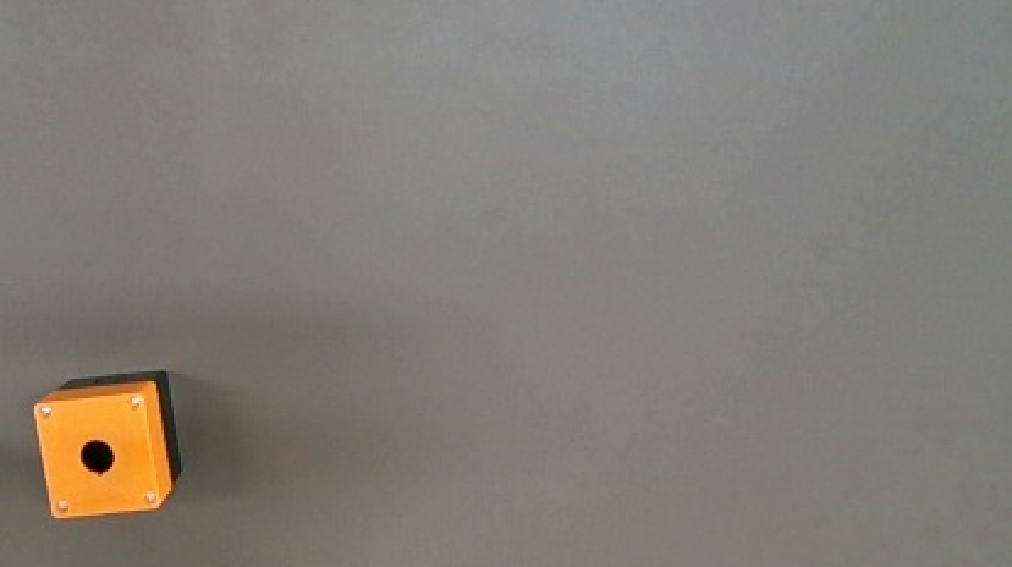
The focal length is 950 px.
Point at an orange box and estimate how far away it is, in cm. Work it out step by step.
Pixel: (106, 428)
Opposite edges: (42, 455), (175, 436)
Size in the image = √((175 − 42)² + (455 − 436)²) = 134 px
True size ≈ 8.5 cm
Depth = focal length × true size / size in the image = 950 × 8.5 / 134 = 60.3 cm
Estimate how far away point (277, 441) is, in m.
0.663
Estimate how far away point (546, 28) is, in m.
0.618
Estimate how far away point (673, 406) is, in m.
0.655
